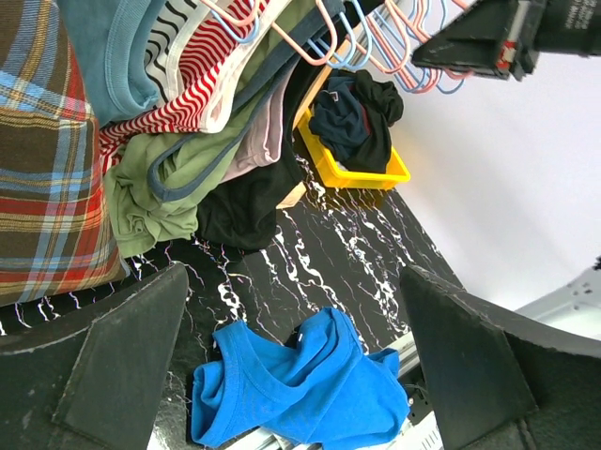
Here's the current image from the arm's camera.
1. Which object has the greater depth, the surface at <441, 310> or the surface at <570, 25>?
the surface at <570, 25>
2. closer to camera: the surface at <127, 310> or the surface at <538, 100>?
the surface at <127, 310>
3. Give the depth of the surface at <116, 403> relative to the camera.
91 millimeters
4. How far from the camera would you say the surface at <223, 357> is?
464 millimeters
